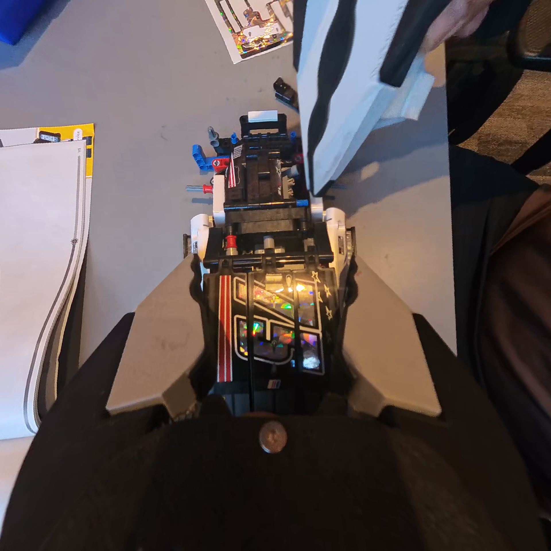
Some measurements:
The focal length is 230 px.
Looking at this photo, would you say the black lego car located at (x=268, y=313) is nearer to the camera than the sticker sheet located at (x=253, y=27)?

yes

The grey table located at (x=134, y=104) further away than point (x=349, y=252)?

yes

Report the depth value at the instruction booklet located at (x=36, y=268). A rough figure will do.

approximately 19 cm

From the camera's viewpoint, is point (x=328, y=88) closer in than point (x=419, y=193)?

yes

Which sits further from the lens, point (x=275, y=300) or point (x=428, y=214)?

point (x=428, y=214)

